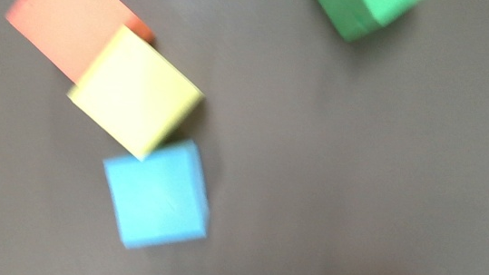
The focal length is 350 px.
1. vertically in the picture, does the blue block located at 158,191 go down or up to reach the yellow block located at 132,91? Answer in JSON.
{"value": "up"}
2. The yellow block located at 132,91 narrower than 0.028 m? Answer in JSON.
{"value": false}
3. Should the blue block located at 158,191 be slid right or left to be centred horizontally, assuming the camera doesn't move? Answer in JSON.
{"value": "right"}
4. To sit in the horizontal centre of the image, should the yellow block located at 132,91 move right or left? Answer in JSON.
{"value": "right"}
